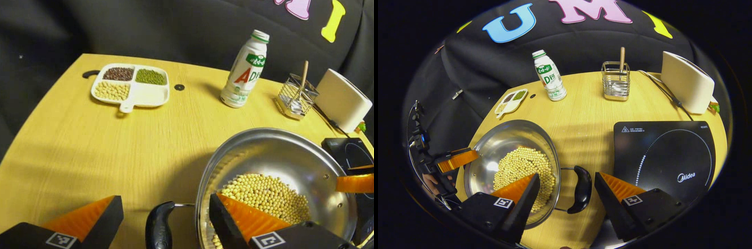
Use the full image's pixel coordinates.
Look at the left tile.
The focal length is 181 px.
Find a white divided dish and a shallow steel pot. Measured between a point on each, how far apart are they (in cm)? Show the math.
White divided dish: at (131, 85), depth ~ 36.1 cm
Shallow steel pot: at (276, 192), depth ~ 22.7 cm
Offset across the image ~ 32.4 cm
Depth offset = 36.1 - 22.7 = 13.4 cm
Straight-line distance = sqrt(offset across the image**2 + depth offset**2) = sqrt(32.4**2 + 13.4**2) = 35.1 cm
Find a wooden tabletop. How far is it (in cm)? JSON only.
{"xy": [96, 146], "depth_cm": 24.9}
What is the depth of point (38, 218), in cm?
14.0
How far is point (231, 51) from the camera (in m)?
0.601
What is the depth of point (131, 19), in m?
0.482
